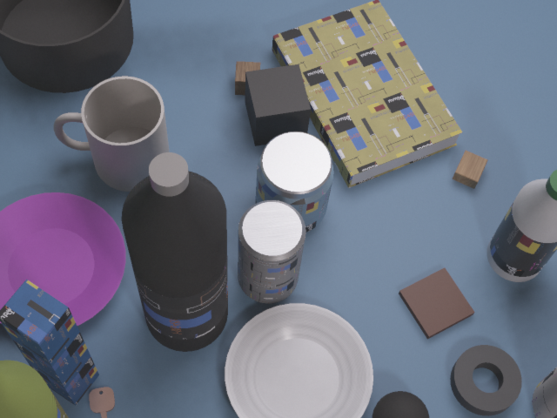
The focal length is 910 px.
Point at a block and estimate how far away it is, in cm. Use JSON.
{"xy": [276, 103], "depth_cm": 102.0}
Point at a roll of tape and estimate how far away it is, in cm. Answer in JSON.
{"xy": [502, 373], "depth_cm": 93.5}
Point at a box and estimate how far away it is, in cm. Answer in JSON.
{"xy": [50, 340], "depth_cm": 76.1}
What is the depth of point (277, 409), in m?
0.92
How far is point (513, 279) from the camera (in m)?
1.00
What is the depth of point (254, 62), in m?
1.08
